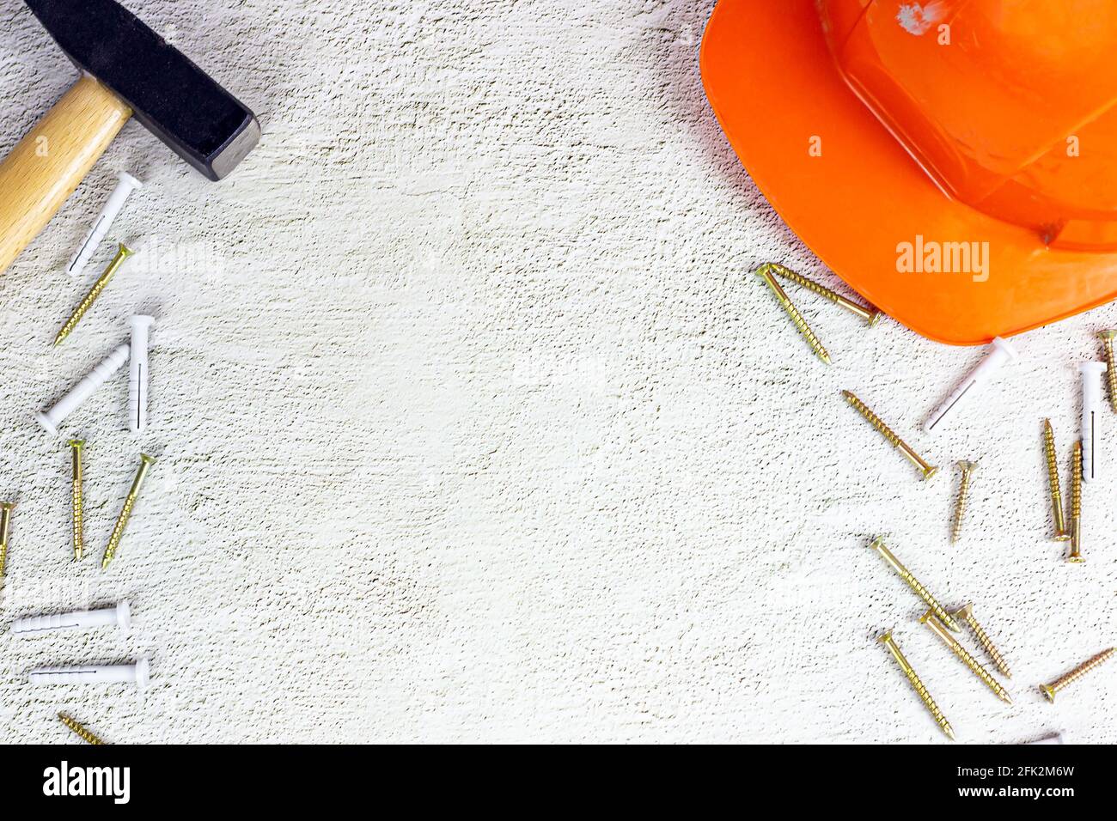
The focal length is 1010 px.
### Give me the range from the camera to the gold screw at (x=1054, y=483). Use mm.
411

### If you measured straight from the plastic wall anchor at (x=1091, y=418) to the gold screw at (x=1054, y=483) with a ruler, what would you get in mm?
30

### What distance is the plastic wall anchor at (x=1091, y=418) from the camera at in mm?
410

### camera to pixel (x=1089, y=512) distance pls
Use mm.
415

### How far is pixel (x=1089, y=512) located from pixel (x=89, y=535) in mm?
404

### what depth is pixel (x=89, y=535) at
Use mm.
401

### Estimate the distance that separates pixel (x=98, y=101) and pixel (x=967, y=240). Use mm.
327

